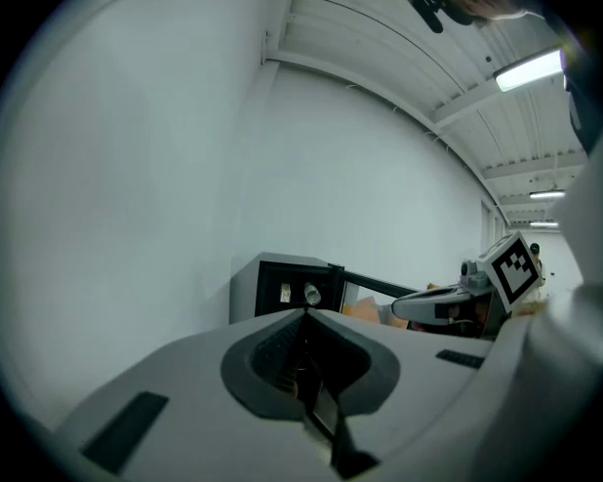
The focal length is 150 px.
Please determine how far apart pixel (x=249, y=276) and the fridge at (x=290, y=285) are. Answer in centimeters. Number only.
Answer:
39
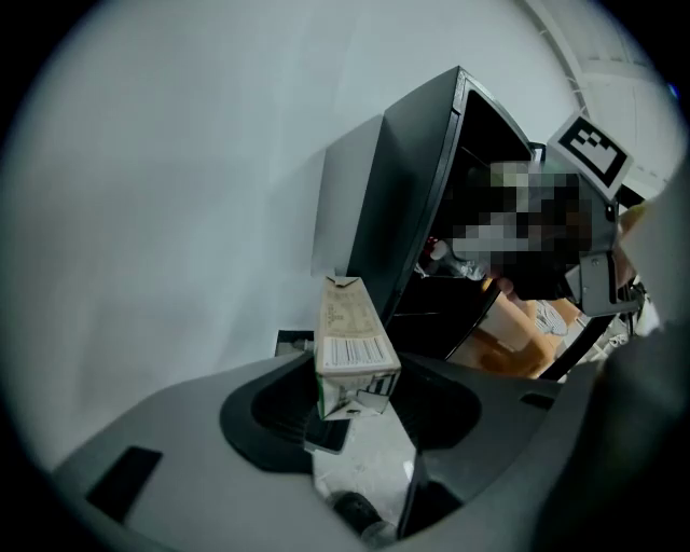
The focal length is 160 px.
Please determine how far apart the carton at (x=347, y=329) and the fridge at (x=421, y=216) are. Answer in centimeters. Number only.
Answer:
30
